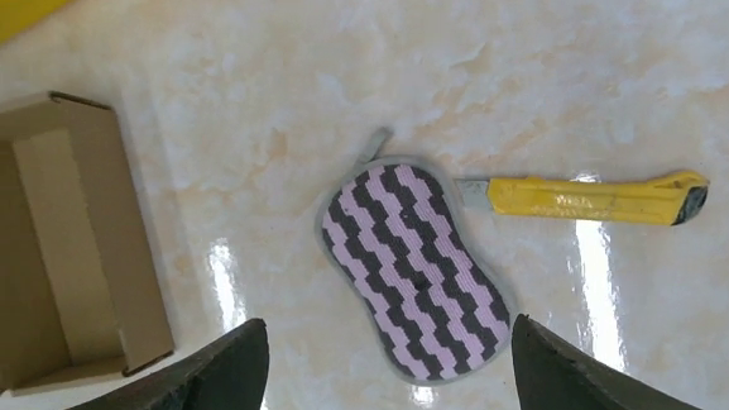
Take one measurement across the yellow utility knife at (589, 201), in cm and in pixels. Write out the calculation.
Actual span ~ 13.9 cm
Edges: (470, 206), (705, 197)
Span in pixels = sqrt((705 - 470)**2 + (206 - 197)**2) = 235 px
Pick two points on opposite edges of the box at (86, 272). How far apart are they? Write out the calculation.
Actual span ~ 18.5 cm
Edges: (86, 100), (86, 378)
Span in pixels = 378 - 100 = 278 px
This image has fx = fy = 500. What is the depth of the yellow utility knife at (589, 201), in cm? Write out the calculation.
Distance = focal length * actual span / span in pixels = 500 * 13.9 / 235 = 29.6 cm
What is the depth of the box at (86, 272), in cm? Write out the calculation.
Distance = focal length * actual span / span in pixels = 500 * 18.5 / 278 = 33.3 cm
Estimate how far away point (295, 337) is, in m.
0.35
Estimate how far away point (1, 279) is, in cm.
33.1
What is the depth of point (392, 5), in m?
0.31
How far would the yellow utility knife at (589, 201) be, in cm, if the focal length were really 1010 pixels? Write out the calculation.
Distance = focal length * actual span / span in pixels = 1010 * 13.9 / 235 = 59.7 cm
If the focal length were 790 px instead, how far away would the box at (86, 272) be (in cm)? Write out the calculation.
Distance = focal length * actual span / span in pixels = 790 * 18.5 / 278 = 52.6 cm
